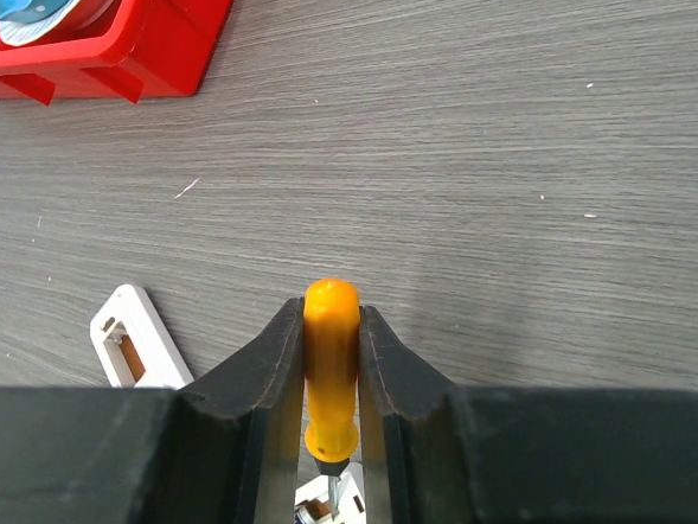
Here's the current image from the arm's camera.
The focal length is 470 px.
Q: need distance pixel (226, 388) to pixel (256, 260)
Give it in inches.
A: Around 8.1 inches.
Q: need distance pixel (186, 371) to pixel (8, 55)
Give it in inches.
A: Around 11.3 inches.
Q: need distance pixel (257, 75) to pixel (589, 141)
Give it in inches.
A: Around 8.7 inches.
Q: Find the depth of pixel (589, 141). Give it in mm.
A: Around 209 millimetres.
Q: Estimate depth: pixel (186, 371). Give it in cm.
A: Around 27.3 centimetres.
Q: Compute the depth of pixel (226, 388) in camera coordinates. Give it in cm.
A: Around 7.9 centimetres.
